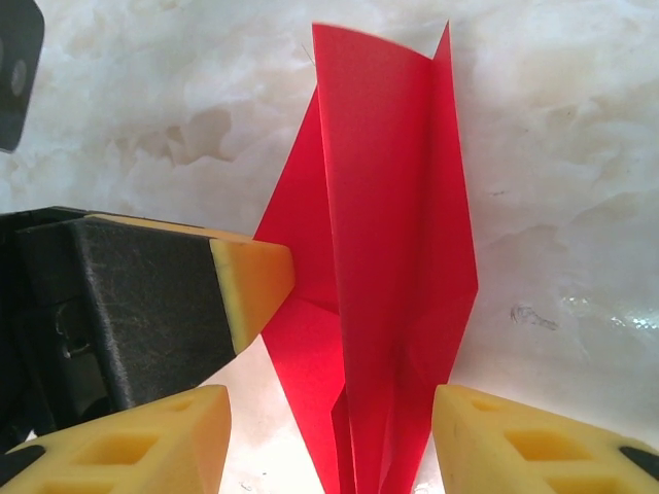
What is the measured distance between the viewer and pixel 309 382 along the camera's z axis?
0.515ft

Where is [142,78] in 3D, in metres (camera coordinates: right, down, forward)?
(-0.099, -0.091, 0.212)

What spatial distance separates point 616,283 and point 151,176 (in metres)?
0.202

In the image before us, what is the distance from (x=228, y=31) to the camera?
19.2 cm

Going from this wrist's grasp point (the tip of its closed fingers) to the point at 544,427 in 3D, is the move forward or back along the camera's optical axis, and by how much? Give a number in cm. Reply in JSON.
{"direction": "back", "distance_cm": 2.4}

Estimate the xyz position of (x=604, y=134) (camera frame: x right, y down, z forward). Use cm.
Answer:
(8.9, -3.8, 13.0)

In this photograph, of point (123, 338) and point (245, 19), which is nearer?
point (123, 338)

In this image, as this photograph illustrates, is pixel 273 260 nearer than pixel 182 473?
No

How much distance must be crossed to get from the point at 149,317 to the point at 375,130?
3.32 inches

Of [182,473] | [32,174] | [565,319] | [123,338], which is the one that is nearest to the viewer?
[182,473]

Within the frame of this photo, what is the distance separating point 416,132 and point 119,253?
9.9cm

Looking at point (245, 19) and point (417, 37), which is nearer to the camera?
point (417, 37)

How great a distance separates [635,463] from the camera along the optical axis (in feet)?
0.191

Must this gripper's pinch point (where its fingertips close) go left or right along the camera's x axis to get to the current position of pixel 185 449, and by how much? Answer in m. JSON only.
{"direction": "left", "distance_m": 0.025}

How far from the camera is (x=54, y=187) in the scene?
0.233 m

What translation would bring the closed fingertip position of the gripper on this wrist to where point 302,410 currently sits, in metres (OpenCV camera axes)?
(-0.012, 0.028, 0.067)

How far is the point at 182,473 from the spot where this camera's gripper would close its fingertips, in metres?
0.037

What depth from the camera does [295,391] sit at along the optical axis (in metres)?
0.161

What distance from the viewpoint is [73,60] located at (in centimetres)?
23.5

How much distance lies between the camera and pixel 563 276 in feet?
0.431

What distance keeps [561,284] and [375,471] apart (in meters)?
0.087

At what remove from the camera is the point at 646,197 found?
0.408 feet

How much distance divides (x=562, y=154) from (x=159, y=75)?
0.191 m

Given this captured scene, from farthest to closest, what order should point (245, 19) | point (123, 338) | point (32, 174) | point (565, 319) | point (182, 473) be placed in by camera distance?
1. point (32, 174)
2. point (245, 19)
3. point (565, 319)
4. point (123, 338)
5. point (182, 473)

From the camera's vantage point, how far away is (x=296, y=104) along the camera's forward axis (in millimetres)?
175

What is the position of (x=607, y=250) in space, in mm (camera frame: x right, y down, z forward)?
(88, 0, 127)

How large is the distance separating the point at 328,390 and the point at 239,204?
89 millimetres
